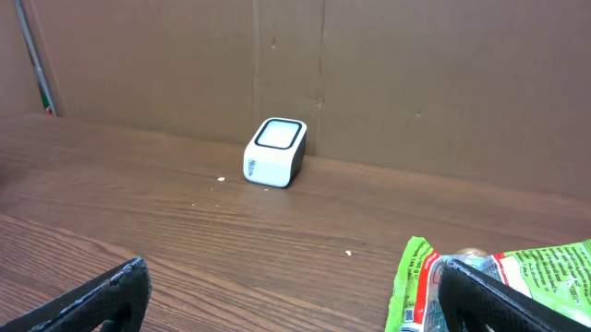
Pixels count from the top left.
<question>How far must the end effector move forward until its tips are level with the green packet?
A: 10.8 cm
B: 5.7 cm
C: 20.4 cm</question>
<answer>A</answer>
<question>On which side, left or right, of the fingers is the green packet?
A: right
B: left</question>
<answer>A</answer>
